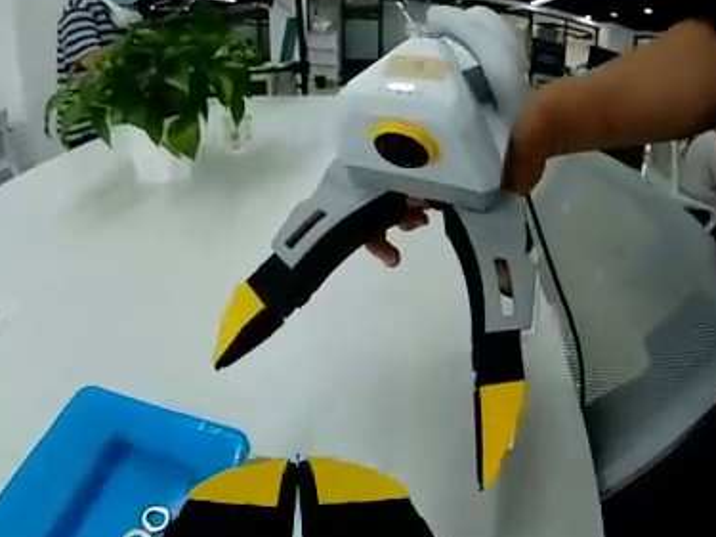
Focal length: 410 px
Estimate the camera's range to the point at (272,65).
From the look of it, the point at (272,65) is 1.767 m from the camera.
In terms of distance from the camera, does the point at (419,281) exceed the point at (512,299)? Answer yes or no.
Yes.
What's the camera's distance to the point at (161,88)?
The photo places the point at (161,88) at a depth of 0.544 m.
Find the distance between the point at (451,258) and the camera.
The depth at the point at (451,258) is 0.485 m.
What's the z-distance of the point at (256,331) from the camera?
The photo places the point at (256,331) at a depth of 0.206 m.
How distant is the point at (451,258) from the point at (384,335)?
The point at (451,258) lies at a distance from the point at (384,335) of about 0.169 m.
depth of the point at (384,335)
In this image, the depth of the point at (384,335) is roughly 0.360 m.
